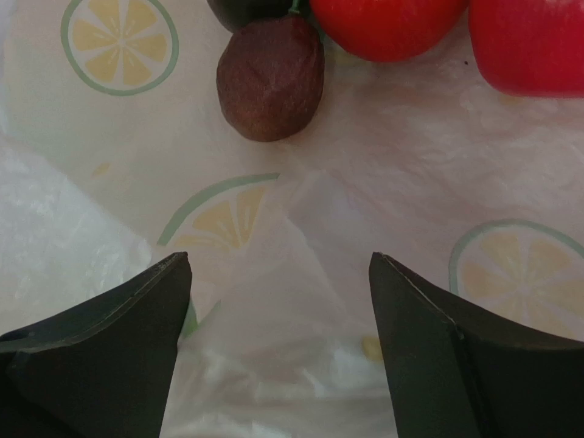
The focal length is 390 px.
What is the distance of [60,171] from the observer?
0.22 meters

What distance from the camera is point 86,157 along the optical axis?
0.719 feet

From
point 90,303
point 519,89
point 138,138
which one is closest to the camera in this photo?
point 90,303

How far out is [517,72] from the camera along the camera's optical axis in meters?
0.16

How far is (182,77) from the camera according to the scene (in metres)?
0.23

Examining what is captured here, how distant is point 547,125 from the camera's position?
0.631ft

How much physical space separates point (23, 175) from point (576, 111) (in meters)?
0.29

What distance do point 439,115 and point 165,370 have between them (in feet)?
0.58

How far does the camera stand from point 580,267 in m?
0.19

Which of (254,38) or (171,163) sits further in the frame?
(171,163)

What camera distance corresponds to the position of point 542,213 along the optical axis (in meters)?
0.20

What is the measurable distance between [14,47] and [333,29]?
204 mm

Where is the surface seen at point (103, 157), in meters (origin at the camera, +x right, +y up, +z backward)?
(-0.107, 0.035, -0.218)

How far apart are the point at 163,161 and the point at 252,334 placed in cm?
10.5

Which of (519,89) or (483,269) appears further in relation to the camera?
(483,269)

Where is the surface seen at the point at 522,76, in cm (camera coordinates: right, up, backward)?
(9.3, 5.7, -15.9)

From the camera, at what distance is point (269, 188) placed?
0.20 meters
